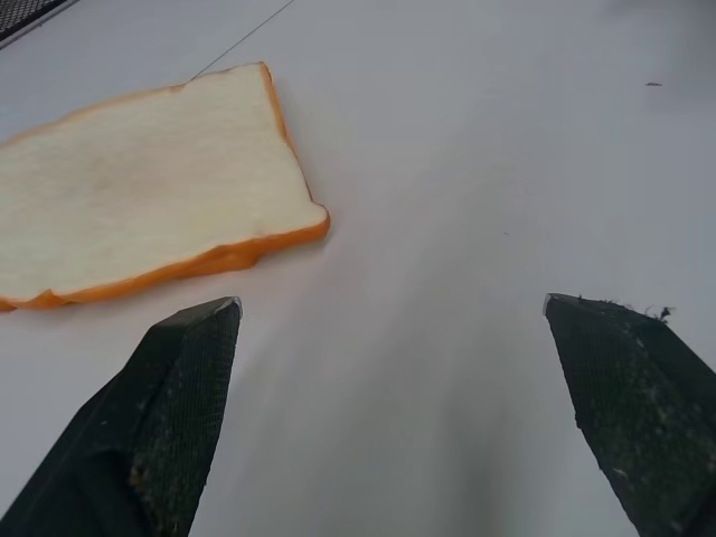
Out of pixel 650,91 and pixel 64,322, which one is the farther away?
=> Pixel 650,91.
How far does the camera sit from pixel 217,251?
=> About 181 mm.
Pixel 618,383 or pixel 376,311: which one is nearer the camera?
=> Pixel 618,383.
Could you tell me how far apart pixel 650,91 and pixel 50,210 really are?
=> About 294 mm.
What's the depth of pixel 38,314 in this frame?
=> About 184 mm.
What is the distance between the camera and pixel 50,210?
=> About 195 mm.
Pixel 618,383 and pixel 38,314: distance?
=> About 209 mm.
